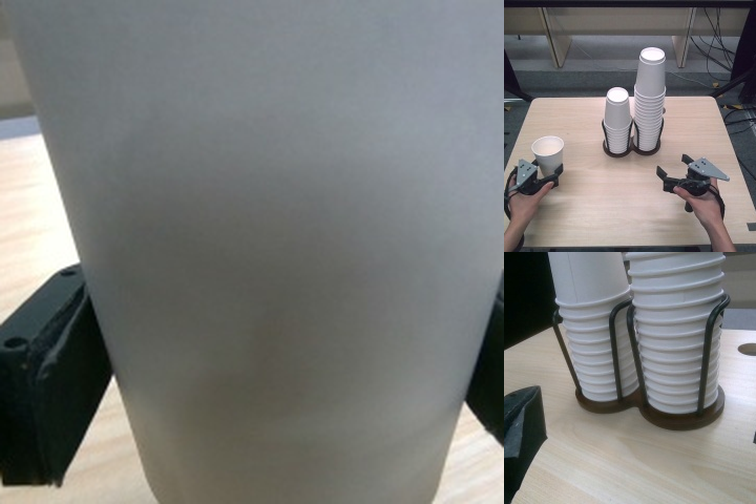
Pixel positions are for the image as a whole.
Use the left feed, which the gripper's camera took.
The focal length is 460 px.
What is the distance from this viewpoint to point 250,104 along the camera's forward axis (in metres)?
0.04

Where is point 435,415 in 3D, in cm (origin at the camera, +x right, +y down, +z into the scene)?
(2.9, 2.5, 7.1)

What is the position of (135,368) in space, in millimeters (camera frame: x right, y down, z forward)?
(-18, 18, 69)

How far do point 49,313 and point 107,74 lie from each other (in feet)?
0.15

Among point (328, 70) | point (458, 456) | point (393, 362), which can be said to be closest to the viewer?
point (328, 70)

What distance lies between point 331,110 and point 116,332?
46mm

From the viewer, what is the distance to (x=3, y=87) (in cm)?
142.3

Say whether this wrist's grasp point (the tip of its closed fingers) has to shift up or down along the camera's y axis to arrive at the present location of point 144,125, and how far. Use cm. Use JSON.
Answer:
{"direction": "up", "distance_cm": 2.0}

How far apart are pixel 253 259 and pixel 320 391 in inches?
0.87

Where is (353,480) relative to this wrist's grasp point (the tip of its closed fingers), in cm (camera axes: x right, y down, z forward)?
(0.9, 2.9, -4.1)

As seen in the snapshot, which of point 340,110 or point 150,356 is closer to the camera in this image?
point 340,110

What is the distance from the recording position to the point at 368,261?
1.96 inches

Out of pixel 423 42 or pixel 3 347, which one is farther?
pixel 3 347

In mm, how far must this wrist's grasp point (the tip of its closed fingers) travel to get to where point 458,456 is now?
95

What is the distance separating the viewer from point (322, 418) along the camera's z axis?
2.46 inches

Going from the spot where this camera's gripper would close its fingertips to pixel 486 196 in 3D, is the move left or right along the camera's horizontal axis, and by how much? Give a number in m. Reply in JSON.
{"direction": "right", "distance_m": 0.019}

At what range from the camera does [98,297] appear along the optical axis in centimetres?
6.8

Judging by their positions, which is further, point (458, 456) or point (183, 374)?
point (458, 456)

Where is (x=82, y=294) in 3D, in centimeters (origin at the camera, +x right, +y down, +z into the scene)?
(-3.1, 0.8, 8.3)

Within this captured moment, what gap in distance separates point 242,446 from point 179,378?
1.4 cm

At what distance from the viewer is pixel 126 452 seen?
0.15 metres

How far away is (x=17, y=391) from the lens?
6.4 cm

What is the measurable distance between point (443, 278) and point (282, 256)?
21mm

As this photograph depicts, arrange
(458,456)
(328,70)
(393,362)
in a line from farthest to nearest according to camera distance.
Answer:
(458,456), (393,362), (328,70)

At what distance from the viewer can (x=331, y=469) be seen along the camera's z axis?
0.228 ft

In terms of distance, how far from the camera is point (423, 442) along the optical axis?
0.07m

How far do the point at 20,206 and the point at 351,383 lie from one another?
29.2cm
